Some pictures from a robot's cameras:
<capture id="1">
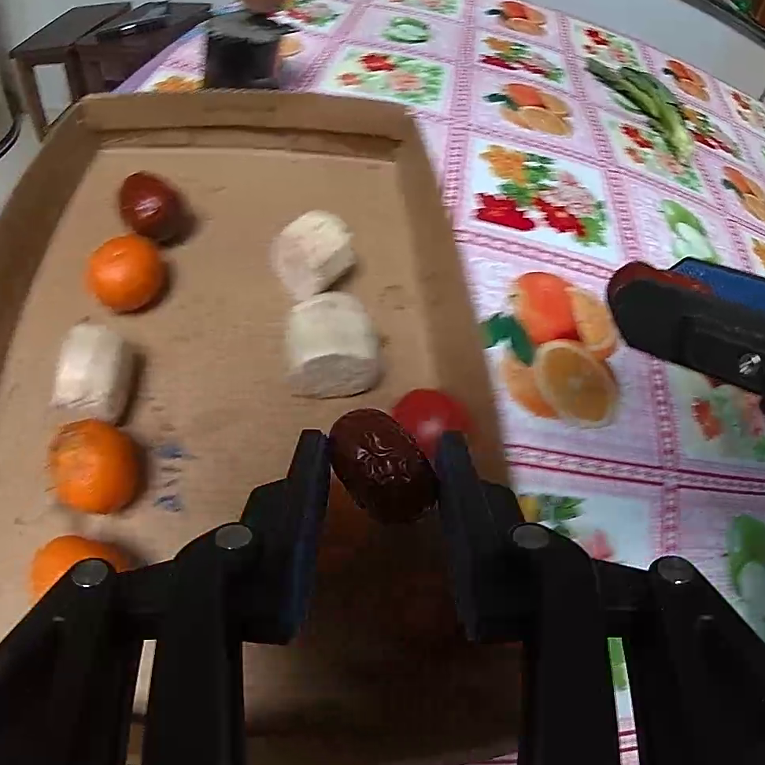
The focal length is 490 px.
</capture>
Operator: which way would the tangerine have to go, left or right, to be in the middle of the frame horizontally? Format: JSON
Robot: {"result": "right"}
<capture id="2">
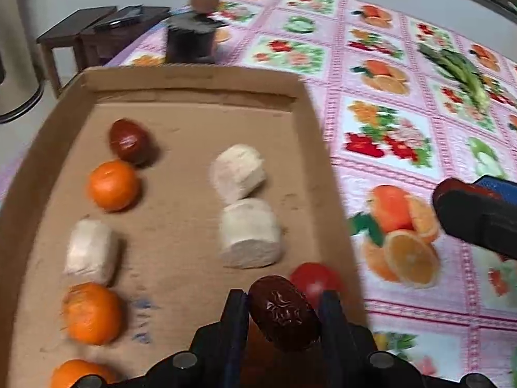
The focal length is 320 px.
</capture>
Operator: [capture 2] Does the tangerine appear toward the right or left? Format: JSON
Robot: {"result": "left"}
